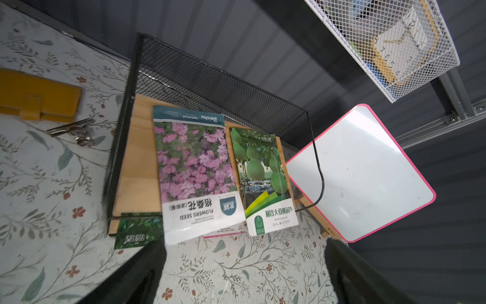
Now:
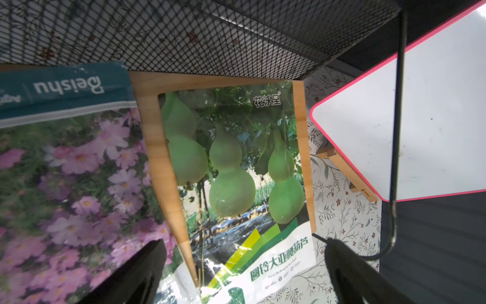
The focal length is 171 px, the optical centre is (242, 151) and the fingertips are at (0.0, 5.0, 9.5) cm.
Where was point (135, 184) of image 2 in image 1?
[225, 150]
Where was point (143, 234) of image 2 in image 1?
[226, 170]
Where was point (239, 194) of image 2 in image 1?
[258, 171]
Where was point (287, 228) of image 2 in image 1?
[280, 196]
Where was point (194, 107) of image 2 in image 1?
[241, 134]
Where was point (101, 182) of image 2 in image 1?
[215, 146]
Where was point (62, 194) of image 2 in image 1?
[205, 146]
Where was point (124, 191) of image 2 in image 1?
[222, 152]
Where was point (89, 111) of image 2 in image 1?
[214, 126]
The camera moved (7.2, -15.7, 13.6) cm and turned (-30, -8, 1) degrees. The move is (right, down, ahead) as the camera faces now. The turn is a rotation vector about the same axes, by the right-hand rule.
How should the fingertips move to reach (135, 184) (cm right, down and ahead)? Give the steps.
Match in image 1: (225, 150)
Lens distortion: small
With the camera's turn undone = (225, 150) rotated by (30, 8, -1) degrees = (248, 51)
Shift in y = 51 - 184 = -133 px
Pixels from centre = 51 - 151 = -100 px
Depth = (focal length * move down - pixels from centre * move ahead) / shift = (171 * (-15.7) - (-100) * 13.6) / (-133) = (-2684.7 - (-1360)) / (-133) = -1324.7 / (-133) = 10.0 cm
Right of the camera = (x - centre x) * depth / focal length = (135 - 242) * 10.0 / 171 = -6.3 cm
Down from the camera = (y - centre y) * depth / focal length = (184 - 151) * 10.0 / 171 = 1.9 cm
From the fingertips = (right, down, depth) - fingertips = (-6.3, 1.9, 10.0) - (0.0, 5.0, 9.5) = (-6.3, -3.1, 0.5) cm
Between the fingers? no
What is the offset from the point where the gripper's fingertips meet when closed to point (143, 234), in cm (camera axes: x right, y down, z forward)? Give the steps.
Match in image 1: (226, 170)
Lens distortion: small
With the camera's turn undone = (226, 170) rotated by (30, 8, -1) degrees = (250, 76)
Shift in y = 76 - 234 = -158 px
Pixels from centre = 76 - 151 = -75 px
Depth = (focal length * move down - pixels from centre * move ahead) / shift = (171 * (-15.7) - (-75) * 13.6) / (-158) = (-2684.7 - (-1020)) / (-158) = -1664.7 / (-158) = 10.5 cm
Right of the camera ≈ -6.1 cm
Down from the camera ≈ 4.8 cm
From the fingertips = (right, down, depth) - fingertips = (-6.1, 4.8, 10.5) - (0.0, 5.0, 9.5) = (-6.1, -0.2, 1.0) cm
Between the fingers? no
